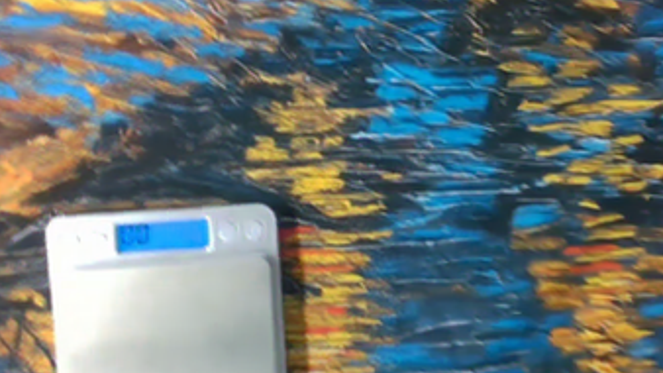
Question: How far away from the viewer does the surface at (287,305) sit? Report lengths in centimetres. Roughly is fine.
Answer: 43cm

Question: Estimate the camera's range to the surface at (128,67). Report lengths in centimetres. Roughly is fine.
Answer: 42cm

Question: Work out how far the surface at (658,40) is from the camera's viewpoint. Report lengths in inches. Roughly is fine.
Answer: 16in

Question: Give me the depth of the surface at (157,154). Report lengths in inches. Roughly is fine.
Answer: 17in

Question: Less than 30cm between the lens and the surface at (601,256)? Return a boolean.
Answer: false

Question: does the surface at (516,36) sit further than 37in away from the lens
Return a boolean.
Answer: false

